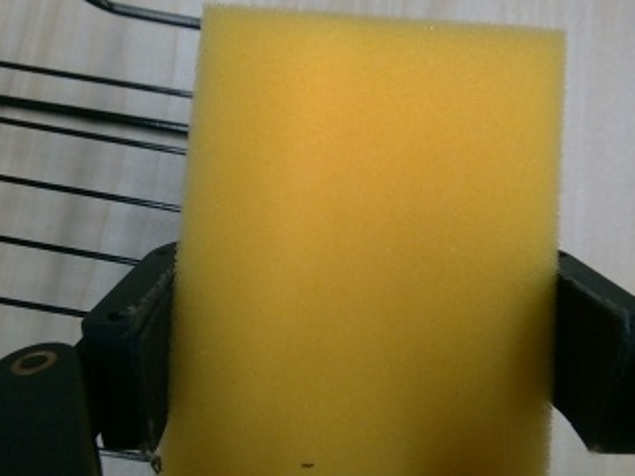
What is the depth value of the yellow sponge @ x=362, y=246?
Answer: approx. 2.9 inches
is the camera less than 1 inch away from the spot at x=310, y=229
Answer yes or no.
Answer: no
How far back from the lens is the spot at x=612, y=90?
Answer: approx. 7.0 inches
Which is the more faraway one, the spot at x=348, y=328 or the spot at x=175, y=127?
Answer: the spot at x=175, y=127
